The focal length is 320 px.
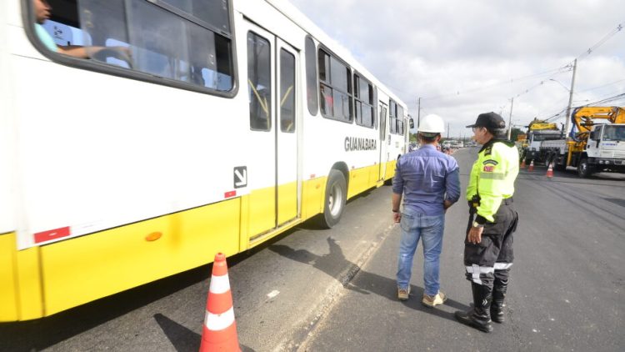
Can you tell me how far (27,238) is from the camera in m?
1.82

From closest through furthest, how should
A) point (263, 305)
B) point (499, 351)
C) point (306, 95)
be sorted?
1. point (499, 351)
2. point (263, 305)
3. point (306, 95)

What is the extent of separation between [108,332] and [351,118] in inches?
199

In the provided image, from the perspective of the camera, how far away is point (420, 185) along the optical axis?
305cm

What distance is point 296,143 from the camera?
4.38 metres

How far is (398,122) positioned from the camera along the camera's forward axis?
1140 cm

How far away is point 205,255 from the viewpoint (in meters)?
2.92

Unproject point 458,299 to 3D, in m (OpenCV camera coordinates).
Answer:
(1.54, 1.30, 3.36)

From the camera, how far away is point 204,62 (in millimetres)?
2842

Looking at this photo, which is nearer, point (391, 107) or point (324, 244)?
point (324, 244)

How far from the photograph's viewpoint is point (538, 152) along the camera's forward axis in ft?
81.0

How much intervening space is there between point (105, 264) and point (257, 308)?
1.42 m

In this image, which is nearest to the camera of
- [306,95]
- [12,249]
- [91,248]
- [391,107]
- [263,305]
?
[12,249]

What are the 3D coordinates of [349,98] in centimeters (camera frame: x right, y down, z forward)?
(73, -153, 626)

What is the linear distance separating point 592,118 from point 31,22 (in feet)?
84.8

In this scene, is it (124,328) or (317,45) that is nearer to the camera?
(124,328)

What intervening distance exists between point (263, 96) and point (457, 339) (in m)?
3.06

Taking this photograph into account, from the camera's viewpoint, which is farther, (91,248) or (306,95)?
(306,95)

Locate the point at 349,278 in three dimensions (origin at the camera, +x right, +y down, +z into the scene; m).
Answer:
(0.44, 1.21, 3.79)

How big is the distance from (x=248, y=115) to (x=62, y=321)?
248 cm

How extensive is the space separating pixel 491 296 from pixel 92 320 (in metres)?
3.53

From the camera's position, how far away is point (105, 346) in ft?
8.09

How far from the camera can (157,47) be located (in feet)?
8.02
